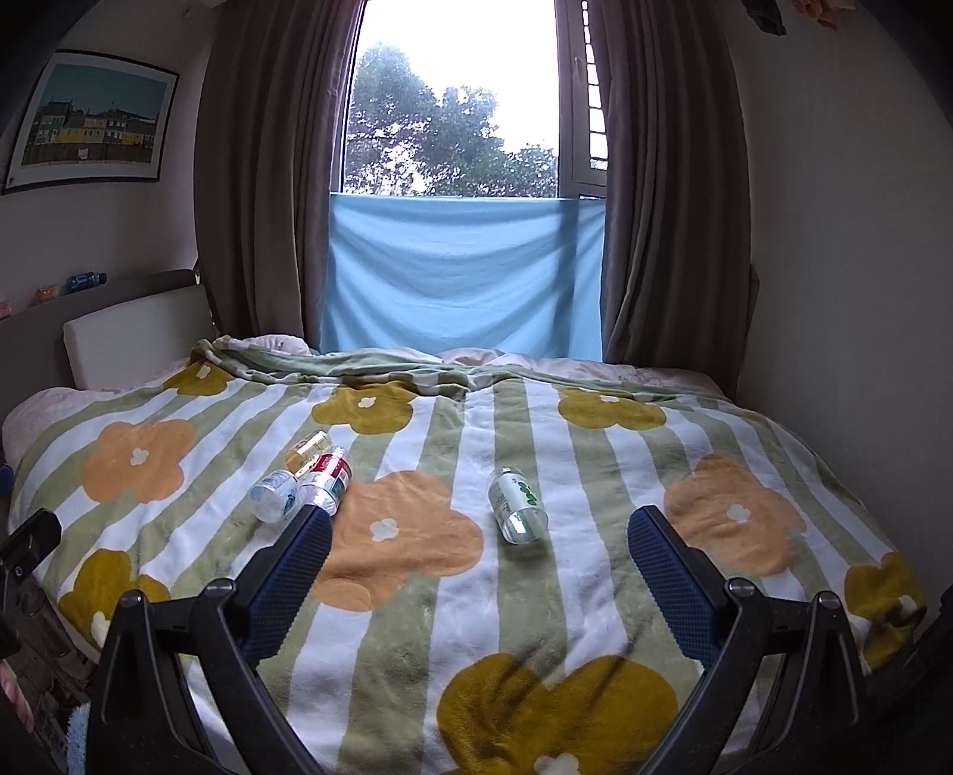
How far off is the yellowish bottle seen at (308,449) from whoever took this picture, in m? About 0.566 meters
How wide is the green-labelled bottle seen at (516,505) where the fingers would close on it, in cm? About 6.0 centimeters
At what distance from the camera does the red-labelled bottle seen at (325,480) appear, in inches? About 19.0 inches
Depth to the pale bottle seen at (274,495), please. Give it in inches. About 17.2 inches
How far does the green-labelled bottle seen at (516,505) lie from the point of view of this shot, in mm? About 442 millimeters
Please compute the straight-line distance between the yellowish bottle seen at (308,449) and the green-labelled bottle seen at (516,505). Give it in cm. About 35.6 centimeters
